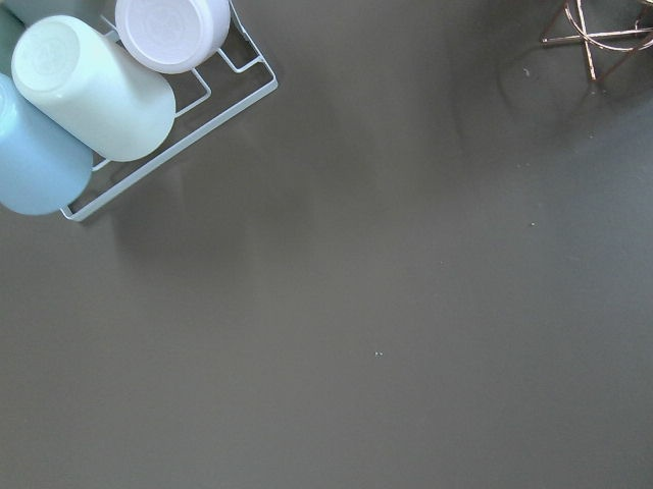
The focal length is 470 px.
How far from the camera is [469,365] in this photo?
0.40 metres

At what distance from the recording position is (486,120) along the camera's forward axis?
0.42 m

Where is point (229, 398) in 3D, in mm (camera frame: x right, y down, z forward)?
(-84, 130, 407)

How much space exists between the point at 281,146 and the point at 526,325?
26.3 centimetres

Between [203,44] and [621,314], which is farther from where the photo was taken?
[621,314]

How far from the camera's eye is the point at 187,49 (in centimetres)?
29.0

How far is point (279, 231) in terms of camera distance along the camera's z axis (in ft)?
1.38

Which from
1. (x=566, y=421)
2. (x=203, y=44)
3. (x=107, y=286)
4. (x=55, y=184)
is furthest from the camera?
(x=107, y=286)

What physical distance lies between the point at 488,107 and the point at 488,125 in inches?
0.66

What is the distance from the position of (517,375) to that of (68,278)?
40.0 centimetres

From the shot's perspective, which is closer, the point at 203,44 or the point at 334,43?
the point at 203,44

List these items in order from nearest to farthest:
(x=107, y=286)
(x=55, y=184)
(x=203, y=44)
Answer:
(x=203, y=44), (x=55, y=184), (x=107, y=286)

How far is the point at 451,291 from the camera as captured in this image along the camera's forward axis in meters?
0.41

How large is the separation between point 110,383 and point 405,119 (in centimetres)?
34.9

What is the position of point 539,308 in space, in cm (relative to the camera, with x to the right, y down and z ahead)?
(17.9, 5.1, 39.9)

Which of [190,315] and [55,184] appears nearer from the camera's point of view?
[55,184]

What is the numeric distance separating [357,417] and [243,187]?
0.729ft

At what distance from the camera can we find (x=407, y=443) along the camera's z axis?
15.52 inches

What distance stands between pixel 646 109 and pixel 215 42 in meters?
0.37

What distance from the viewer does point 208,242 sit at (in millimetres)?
422

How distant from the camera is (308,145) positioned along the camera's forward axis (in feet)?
1.40

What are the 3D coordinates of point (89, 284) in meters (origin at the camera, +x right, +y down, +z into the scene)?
(-0.213, 0.034, 0.425)

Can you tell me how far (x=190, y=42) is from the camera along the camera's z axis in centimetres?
28.9
